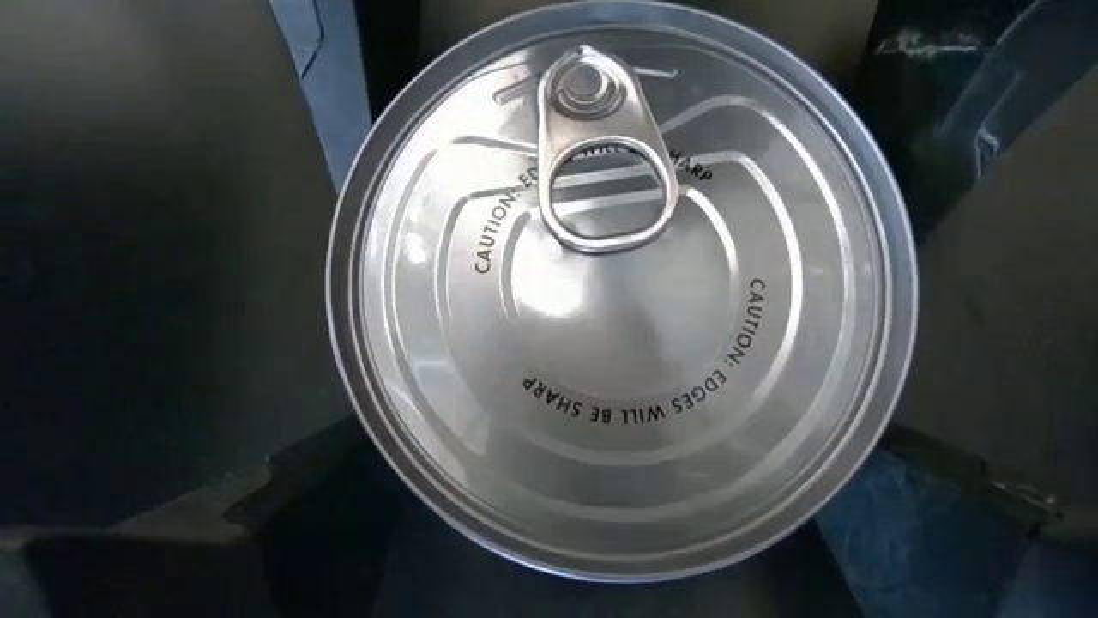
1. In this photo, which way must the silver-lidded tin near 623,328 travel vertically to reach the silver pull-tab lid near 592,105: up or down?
up
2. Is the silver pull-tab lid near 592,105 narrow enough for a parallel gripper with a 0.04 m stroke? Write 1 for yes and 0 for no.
1
